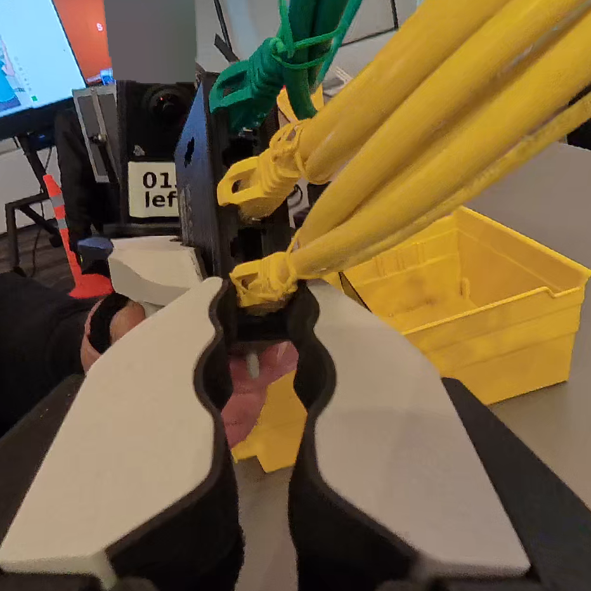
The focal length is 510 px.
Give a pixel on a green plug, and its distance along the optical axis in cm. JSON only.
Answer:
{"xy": [248, 84], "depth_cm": 14.0}

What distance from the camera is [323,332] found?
0.10 meters

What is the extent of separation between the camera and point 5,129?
10.993ft

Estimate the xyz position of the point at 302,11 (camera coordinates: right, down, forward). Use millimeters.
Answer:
(1, -61, 115)

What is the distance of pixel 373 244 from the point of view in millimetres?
102

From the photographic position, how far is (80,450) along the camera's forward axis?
74mm

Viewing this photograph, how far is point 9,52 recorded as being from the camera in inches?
125.48

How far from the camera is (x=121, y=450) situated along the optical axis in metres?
0.07

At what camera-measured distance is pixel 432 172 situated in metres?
0.09

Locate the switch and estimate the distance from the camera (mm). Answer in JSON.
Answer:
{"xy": [206, 175], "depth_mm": 155}

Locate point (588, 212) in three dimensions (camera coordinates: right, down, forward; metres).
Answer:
(0.390, -0.110, 0.723)

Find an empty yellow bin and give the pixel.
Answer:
[479, 307]

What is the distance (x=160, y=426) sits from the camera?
0.259ft
